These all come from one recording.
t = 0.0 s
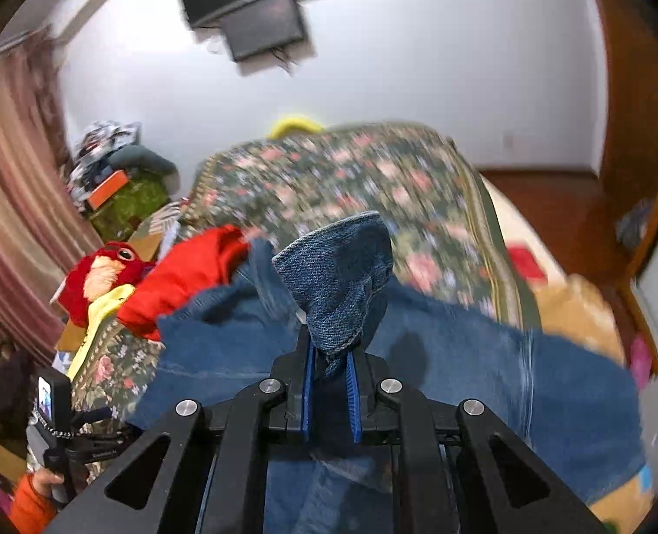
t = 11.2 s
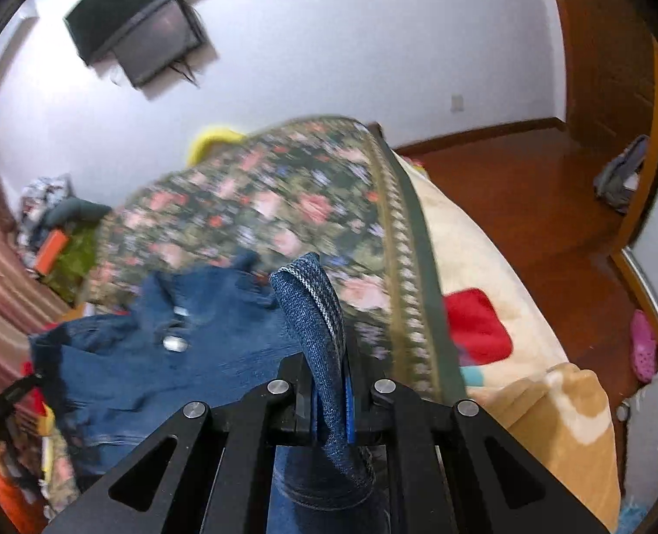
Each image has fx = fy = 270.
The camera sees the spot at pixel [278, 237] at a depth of 36.8 cm.
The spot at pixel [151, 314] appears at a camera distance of 23.8 cm.
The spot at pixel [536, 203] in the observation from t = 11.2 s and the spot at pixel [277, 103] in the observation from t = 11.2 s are 123.2 cm apart.
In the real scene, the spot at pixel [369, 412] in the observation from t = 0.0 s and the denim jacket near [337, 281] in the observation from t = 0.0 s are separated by 4.5 cm, point to point.
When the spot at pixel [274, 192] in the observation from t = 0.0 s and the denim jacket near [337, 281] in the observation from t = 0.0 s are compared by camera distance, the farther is the spot at pixel [274, 192] in the observation from t = 0.0 s.
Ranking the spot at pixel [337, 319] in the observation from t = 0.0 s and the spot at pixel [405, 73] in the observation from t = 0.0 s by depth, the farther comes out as the spot at pixel [405, 73] in the observation from t = 0.0 s.
